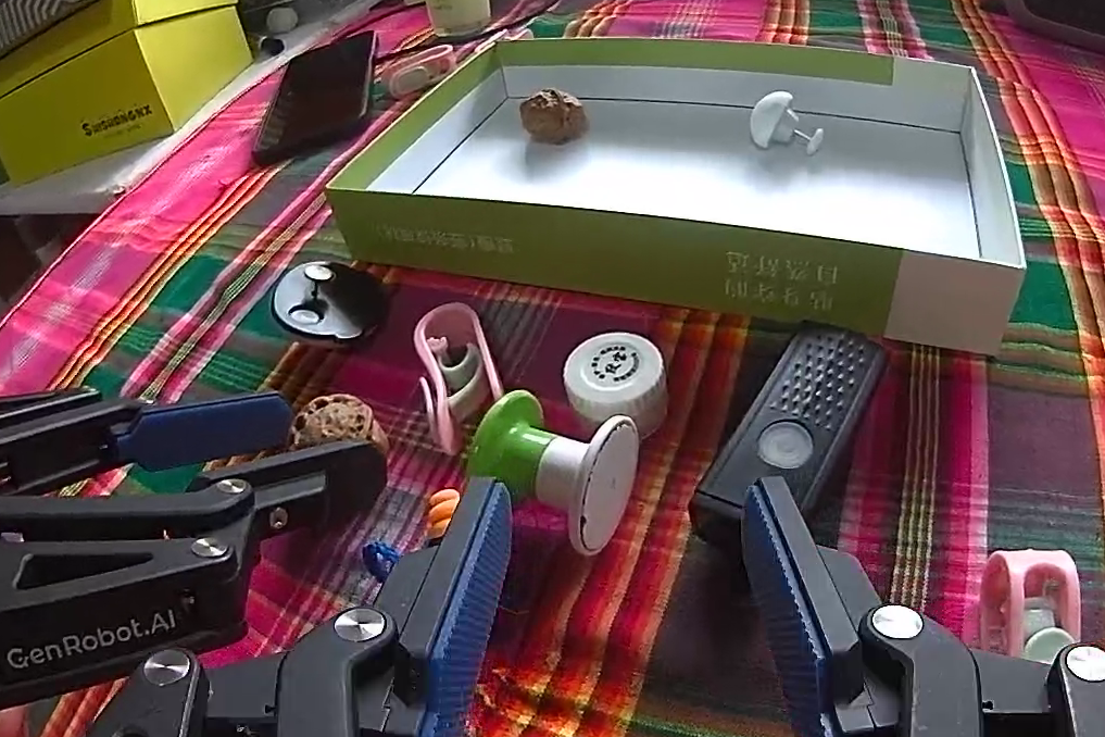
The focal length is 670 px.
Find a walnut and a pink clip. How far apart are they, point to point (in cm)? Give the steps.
Walnut: at (555, 116), depth ≈ 29.0 cm
Pink clip: at (459, 386), depth ≈ 19.0 cm
Difference across the image ≈ 11.3 cm
Depth difference = 29.0 − 19.0 = 10.0 cm
Distance = √(difference across the image² + depth difference²) = √(11.3² + 10.0²) = 15.1 cm
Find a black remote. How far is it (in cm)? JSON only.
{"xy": [796, 431], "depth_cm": 15.3}
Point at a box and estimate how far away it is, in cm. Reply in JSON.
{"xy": [730, 244], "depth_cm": 19.1}
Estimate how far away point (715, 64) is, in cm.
30.0
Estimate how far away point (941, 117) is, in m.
0.28
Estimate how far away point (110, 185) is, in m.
0.39
